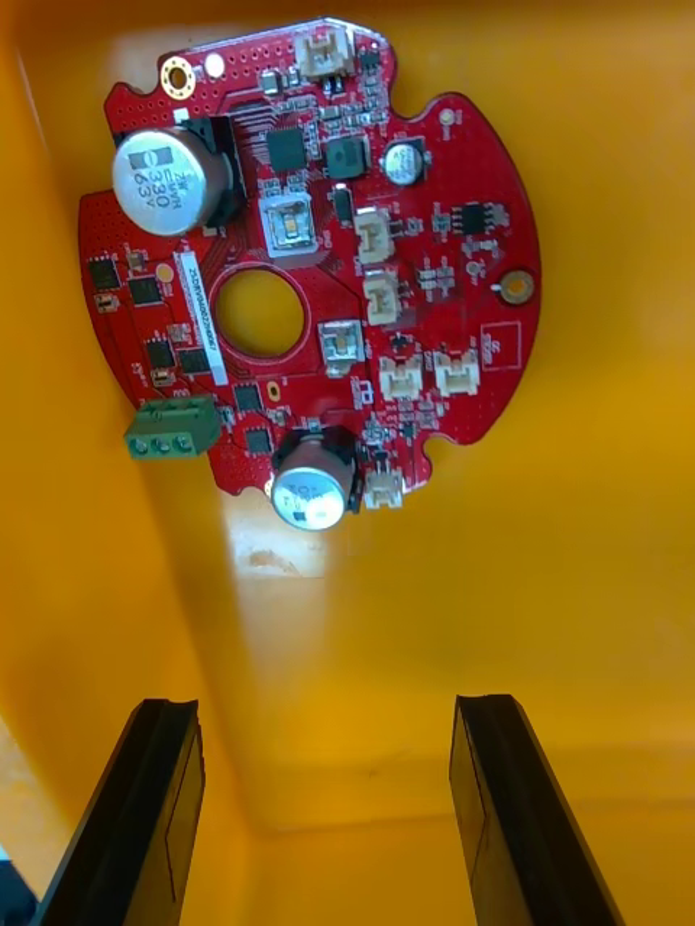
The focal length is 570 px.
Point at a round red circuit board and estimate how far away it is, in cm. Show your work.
Location: (310, 275)
Edge pixels: (259, 33), (363, 502)
Span in pixels = √((363 − 259)² + (502 − 33)²) = 480 px
True span ≈ 9.0 cm
Distance = focal length × true span ÷ span in pixels = 570 × 9.0 ÷ 480 = 10.7 cm
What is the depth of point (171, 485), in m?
0.142
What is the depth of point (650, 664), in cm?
17.6
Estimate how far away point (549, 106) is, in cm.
10.0
